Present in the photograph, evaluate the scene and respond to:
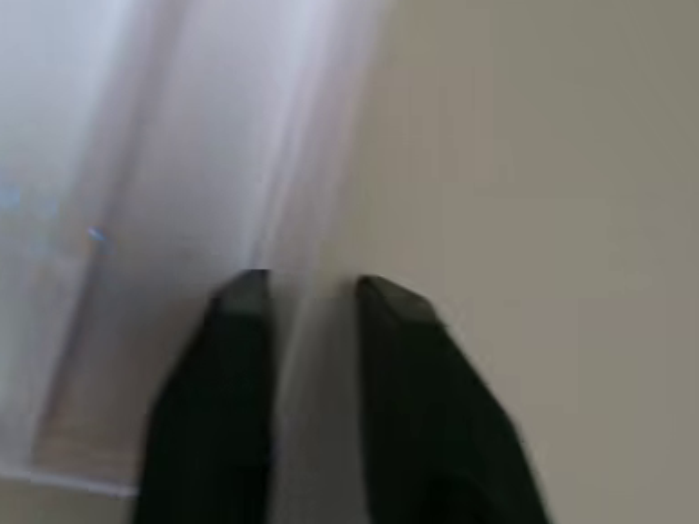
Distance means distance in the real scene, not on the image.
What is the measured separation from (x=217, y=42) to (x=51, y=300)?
0.181ft

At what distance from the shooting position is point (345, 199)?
0.133m

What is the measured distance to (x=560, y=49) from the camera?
0.140 m

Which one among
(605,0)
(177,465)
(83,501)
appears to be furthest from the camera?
(605,0)

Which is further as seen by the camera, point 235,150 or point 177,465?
point 235,150

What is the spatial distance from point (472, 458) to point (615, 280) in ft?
0.229

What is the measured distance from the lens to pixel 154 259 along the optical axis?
0.395 feet

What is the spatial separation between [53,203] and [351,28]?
6.4cm

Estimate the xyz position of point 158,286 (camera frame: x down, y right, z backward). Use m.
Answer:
(0.004, -0.033, -0.120)

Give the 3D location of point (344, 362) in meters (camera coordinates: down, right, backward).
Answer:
(0.018, -0.001, -0.128)

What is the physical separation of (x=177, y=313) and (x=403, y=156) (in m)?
0.050

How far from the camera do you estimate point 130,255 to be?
0.119 metres

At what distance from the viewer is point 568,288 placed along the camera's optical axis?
13.6cm

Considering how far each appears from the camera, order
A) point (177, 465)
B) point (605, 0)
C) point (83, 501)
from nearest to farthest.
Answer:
point (177, 465)
point (83, 501)
point (605, 0)

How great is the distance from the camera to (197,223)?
0.123m

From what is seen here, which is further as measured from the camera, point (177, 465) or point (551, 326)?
point (551, 326)

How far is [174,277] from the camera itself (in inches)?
4.76

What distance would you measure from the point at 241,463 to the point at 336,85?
0.266 feet

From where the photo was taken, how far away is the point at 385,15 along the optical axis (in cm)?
13.7

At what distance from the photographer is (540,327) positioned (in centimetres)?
13.4

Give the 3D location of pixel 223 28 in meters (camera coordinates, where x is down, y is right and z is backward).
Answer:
(-0.043, -0.023, -0.130)

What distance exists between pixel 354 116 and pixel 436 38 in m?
0.021

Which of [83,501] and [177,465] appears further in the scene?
[83,501]
